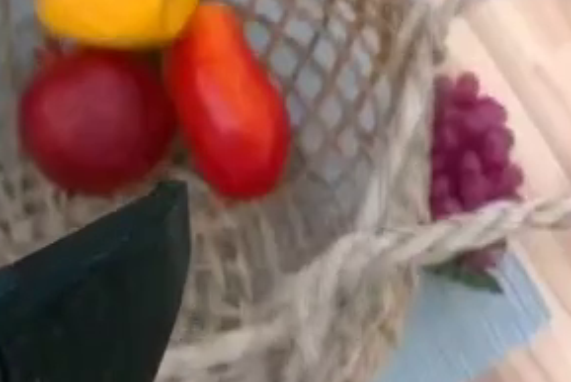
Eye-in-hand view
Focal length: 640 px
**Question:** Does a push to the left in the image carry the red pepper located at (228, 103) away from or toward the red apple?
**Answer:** toward

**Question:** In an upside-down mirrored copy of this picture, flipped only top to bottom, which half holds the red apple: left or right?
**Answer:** left

